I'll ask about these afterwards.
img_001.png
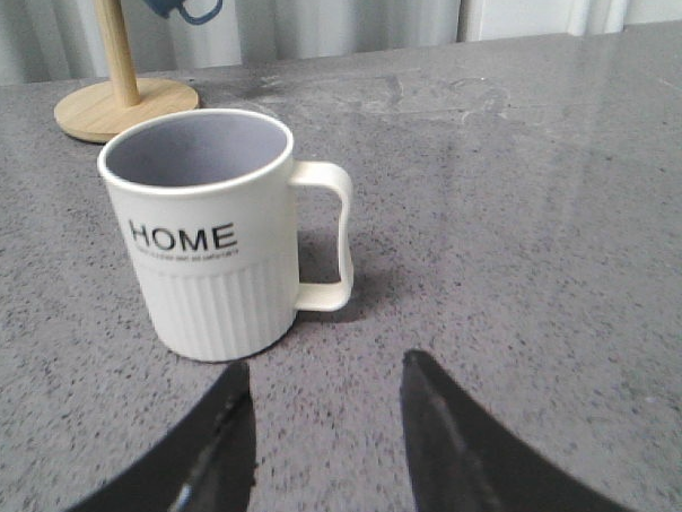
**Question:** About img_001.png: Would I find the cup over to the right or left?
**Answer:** Left

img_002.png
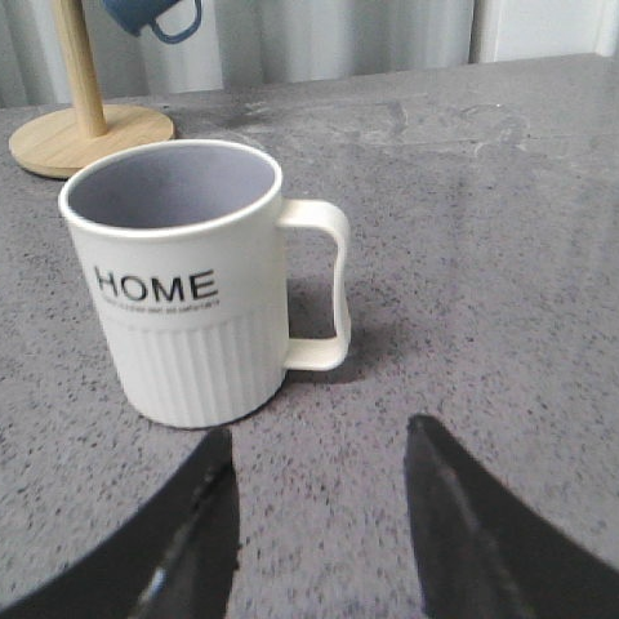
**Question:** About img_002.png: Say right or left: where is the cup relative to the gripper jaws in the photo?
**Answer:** Left

